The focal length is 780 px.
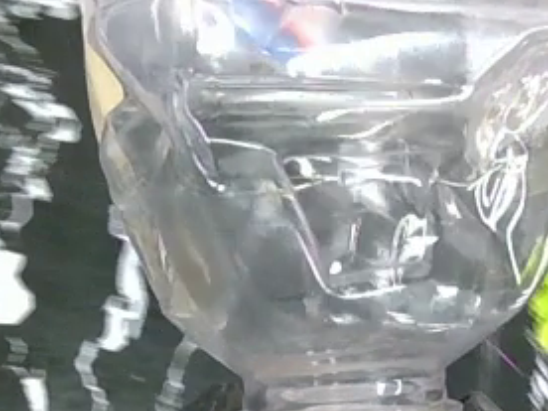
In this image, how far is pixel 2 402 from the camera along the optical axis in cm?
31.3

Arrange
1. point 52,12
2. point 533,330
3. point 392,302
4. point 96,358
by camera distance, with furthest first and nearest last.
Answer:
point 533,330 → point 52,12 → point 96,358 → point 392,302

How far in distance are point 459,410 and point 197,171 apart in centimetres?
5.5

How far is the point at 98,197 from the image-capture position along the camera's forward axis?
351 millimetres

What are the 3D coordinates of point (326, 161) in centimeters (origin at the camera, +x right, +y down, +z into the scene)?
(0.8, -0.6, 11.4)

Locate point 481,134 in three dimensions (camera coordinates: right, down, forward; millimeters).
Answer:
(31, -11, 115)

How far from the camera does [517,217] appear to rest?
114 millimetres

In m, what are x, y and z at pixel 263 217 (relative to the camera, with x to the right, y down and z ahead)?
(-0.001, 0.002, 0.117)

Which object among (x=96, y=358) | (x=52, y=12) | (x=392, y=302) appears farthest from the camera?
(x=52, y=12)

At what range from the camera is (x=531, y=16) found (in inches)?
4.68

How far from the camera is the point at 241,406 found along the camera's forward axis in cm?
13.6

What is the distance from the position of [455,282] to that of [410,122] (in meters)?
0.02

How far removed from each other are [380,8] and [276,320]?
1.88 inches

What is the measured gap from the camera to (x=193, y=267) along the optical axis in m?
0.12

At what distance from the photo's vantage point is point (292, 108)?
0.11 meters

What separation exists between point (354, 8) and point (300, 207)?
0.03 meters

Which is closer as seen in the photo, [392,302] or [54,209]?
[392,302]

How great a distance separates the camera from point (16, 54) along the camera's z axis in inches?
13.96

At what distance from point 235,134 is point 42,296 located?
0.24 meters

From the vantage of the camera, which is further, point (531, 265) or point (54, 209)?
point (54, 209)

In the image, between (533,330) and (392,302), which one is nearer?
(392,302)

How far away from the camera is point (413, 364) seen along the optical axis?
0.382 ft
